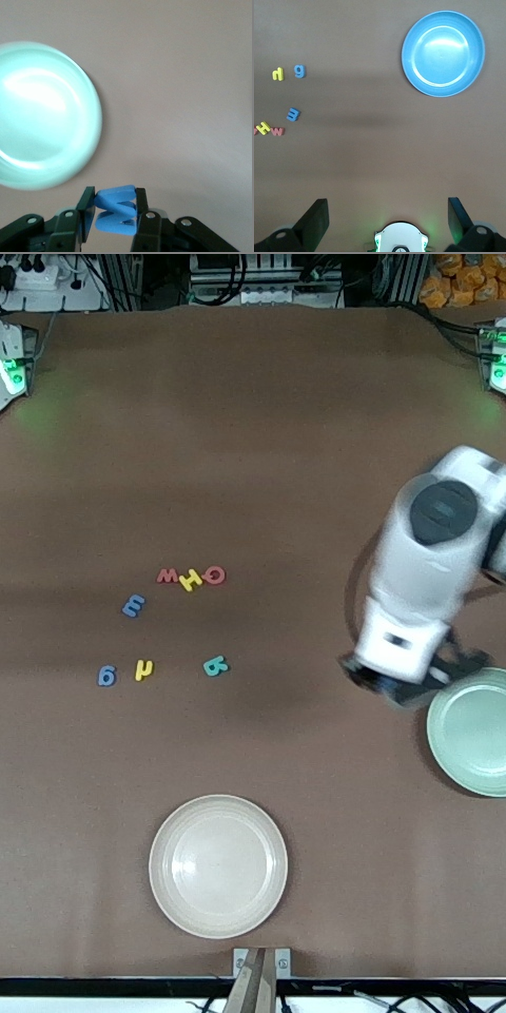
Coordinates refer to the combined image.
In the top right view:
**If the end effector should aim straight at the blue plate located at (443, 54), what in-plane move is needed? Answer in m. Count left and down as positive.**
[-0.117, -0.199]

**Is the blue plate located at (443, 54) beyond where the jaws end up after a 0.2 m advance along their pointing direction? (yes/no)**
Yes.

